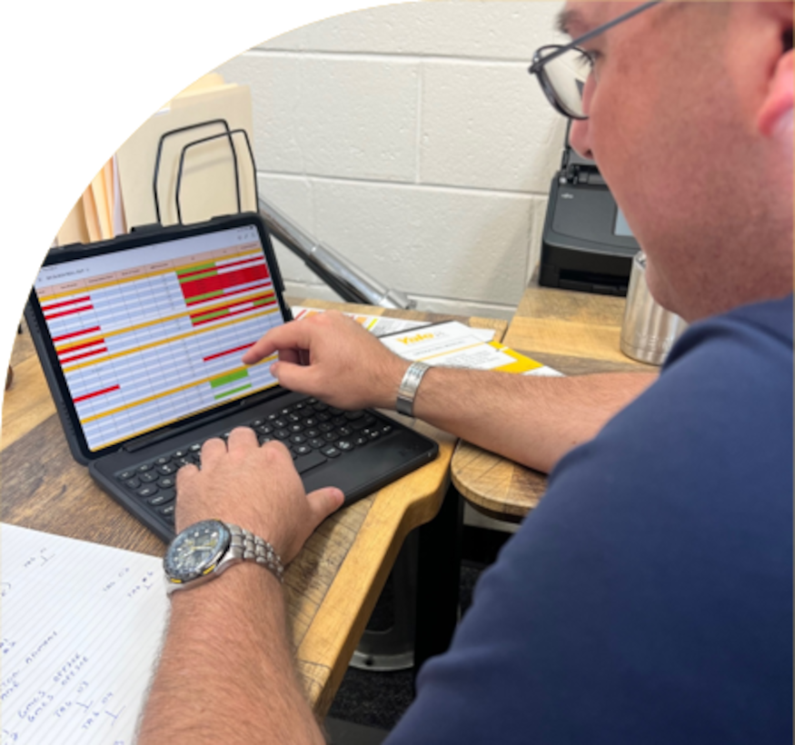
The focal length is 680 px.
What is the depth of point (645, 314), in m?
0.972
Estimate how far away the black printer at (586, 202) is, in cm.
122.7
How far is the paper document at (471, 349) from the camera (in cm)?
95.5
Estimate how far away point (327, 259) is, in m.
1.231
